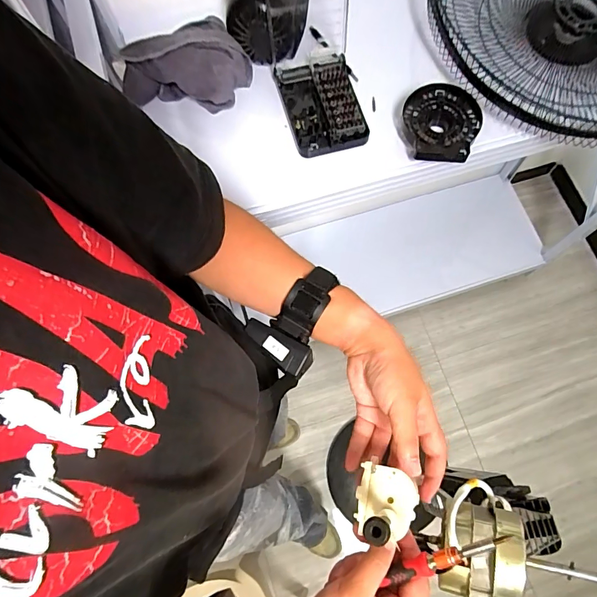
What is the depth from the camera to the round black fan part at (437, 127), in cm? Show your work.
Edge pixels: (402, 121), (482, 121)
Real span across the line of sight ~ 12.4 cm
Span in pixels = 482 - 402 = 80 px
Focal length ~ 380 px
Distance from the camera = focal length * real span / span in pixels = 380 * 12.4 / 80 = 58.9 cm
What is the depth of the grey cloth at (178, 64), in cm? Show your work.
Edge pixels: (124, 64), (252, 65)
Real span across the line of sight ~ 19.4 cm
Span in pixels = sqrt((252 - 124)**2 + (65 - 64)**2) = 128 px
Distance from the camera = focal length * real span / span in pixels = 380 * 19.4 / 128 = 57.6 cm
